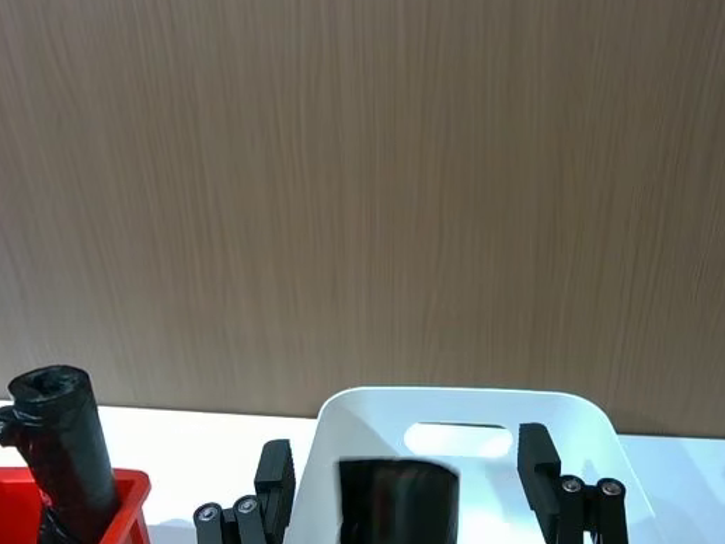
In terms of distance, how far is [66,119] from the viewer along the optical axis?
46.6cm

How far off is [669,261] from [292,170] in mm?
317

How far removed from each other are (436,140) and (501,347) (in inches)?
7.67

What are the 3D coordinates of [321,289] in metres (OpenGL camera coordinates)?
(-0.035, -0.016, -0.496)

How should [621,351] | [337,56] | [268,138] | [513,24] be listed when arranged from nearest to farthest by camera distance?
[513,24] → [337,56] → [268,138] → [621,351]

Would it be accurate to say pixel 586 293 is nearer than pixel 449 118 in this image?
No

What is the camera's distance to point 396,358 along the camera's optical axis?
0.515m

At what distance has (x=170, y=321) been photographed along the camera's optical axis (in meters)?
0.534

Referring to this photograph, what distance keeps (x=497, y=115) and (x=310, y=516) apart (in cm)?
30.7

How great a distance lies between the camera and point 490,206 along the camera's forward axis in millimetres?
441

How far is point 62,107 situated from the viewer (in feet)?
1.516

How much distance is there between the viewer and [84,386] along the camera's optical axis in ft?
1.102

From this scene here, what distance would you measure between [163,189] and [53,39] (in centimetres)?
13.7

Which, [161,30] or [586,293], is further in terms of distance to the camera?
[586,293]

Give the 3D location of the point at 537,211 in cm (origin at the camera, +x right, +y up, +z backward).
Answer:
(14.1, 4.9, -43.7)

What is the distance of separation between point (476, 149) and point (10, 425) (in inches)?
14.05

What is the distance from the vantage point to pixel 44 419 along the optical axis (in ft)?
1.058

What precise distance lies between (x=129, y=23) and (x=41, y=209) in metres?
0.189

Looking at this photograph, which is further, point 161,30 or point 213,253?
point 213,253

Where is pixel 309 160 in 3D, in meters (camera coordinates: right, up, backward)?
(-0.042, 0.090, -0.449)

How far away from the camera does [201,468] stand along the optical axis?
1.648 ft

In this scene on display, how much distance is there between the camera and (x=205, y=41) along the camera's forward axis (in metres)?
0.424

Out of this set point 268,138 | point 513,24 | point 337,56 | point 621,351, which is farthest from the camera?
point 621,351
